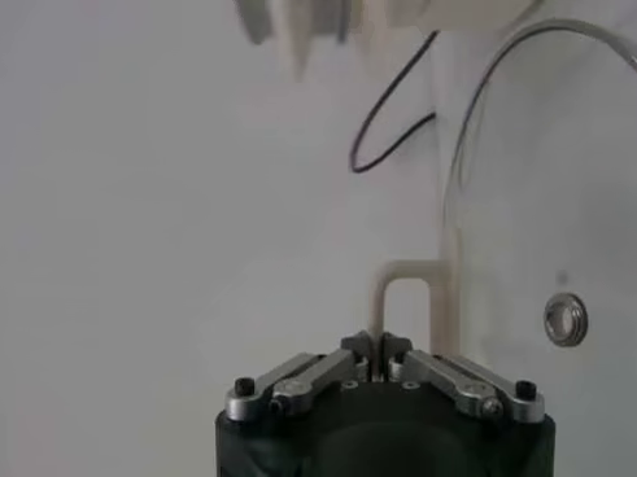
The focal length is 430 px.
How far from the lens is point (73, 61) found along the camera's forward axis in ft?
1.96

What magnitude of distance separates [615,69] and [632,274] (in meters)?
0.12

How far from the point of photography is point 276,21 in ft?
0.91

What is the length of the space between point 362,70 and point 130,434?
0.57 metres

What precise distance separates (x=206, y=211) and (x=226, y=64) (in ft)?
0.68

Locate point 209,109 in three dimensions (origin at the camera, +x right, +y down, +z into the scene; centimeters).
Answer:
(-14.7, -17.5, 59.2)

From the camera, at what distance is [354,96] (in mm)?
595

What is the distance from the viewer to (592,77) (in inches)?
9.71

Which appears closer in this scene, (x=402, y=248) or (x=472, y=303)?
(x=472, y=303)

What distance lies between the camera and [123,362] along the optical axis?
556 millimetres

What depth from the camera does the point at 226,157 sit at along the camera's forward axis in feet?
1.93

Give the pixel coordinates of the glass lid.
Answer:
(609, 195)

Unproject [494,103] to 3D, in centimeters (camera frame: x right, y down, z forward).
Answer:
(16.7, -12.8, 39.1)

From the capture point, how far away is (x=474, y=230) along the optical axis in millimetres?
454

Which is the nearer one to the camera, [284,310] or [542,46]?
[542,46]

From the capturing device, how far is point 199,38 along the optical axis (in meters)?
0.60

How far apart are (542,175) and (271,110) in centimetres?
39.0
